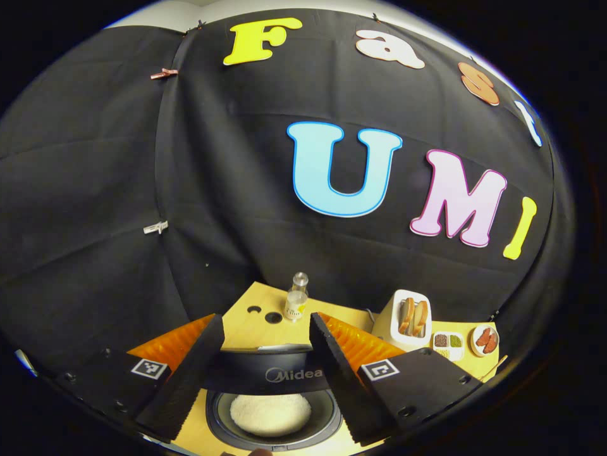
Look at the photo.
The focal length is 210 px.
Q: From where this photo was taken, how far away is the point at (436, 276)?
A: approximately 23 in
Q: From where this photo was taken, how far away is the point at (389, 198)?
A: approximately 22 in
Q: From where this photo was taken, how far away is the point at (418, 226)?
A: approximately 22 in
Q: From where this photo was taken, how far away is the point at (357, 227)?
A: approximately 24 in
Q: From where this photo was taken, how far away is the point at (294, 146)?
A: approximately 22 in
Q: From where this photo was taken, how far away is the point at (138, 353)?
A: approximately 2 in
